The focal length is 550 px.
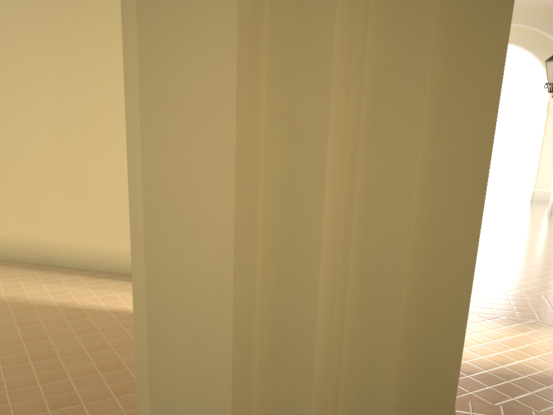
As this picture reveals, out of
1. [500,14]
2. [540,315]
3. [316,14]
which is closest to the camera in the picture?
[316,14]

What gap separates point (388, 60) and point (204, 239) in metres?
1.42

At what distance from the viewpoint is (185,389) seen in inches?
82.4

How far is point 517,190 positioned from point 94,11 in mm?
23782

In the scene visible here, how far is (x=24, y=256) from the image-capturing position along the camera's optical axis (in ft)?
33.2

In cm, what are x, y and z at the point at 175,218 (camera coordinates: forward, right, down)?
(201, -36, 4)

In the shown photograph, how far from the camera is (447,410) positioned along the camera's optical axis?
396 cm

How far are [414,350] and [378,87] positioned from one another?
2042 millimetres

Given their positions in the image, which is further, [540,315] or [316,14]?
[540,315]

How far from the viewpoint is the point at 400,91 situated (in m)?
2.83

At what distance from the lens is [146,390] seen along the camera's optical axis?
8.36 ft

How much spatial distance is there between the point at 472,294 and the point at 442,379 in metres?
5.65

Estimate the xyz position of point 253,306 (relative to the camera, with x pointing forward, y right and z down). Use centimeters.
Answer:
(226, -9, 41)

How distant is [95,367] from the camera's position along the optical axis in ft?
19.1

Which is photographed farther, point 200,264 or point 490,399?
point 490,399

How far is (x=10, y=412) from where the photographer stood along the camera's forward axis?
484 centimetres

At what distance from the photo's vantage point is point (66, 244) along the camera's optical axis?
389 inches

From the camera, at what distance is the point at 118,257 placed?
380 inches

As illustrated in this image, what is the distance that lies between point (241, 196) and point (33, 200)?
894cm

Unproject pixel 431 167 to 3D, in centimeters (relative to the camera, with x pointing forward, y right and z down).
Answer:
(379, 104, -26)

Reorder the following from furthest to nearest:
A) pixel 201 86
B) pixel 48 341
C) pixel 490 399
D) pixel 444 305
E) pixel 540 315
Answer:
pixel 540 315
pixel 48 341
pixel 490 399
pixel 444 305
pixel 201 86

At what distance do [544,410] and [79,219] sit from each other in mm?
7797
